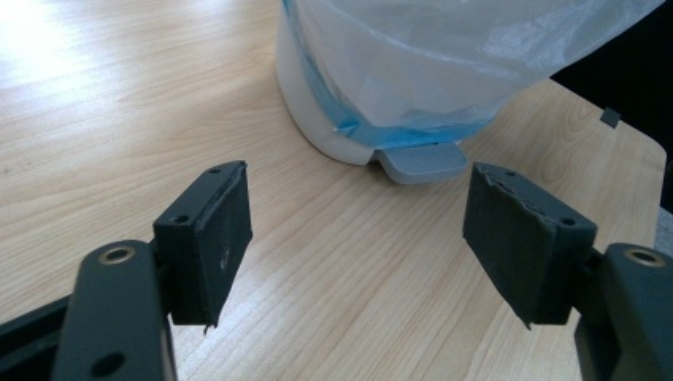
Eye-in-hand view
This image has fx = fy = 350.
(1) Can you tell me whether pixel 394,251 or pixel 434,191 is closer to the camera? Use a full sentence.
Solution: When pixel 394,251 and pixel 434,191 are compared by distance to the camera, the closer is pixel 394,251.
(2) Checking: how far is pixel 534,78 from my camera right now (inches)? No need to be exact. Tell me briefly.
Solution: Along the camera's viewing axis, pixel 534,78 is 7 in out.
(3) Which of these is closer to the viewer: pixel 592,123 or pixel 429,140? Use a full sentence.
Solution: Of pixel 592,123 and pixel 429,140, the shallower in depth is pixel 429,140.
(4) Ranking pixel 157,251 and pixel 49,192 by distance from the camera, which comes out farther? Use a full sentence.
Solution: Between pixel 157,251 and pixel 49,192, the one lying at greater depth is pixel 49,192.
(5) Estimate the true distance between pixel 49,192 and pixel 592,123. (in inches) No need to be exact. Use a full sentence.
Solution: The segment joining pixel 49,192 and pixel 592,123 has a length of 22 in.
